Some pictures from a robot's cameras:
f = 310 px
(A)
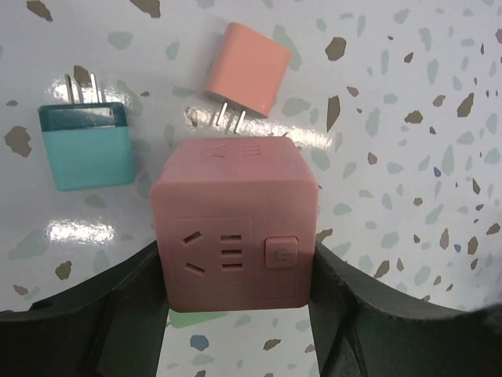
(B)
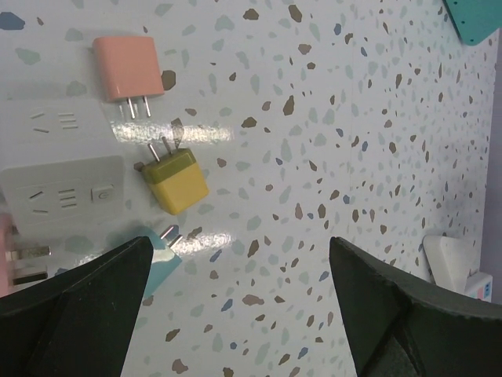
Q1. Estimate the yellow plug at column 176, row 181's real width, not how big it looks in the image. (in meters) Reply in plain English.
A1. 0.04 meters

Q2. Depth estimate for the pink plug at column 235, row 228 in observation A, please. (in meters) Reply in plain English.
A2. That's 0.11 meters.

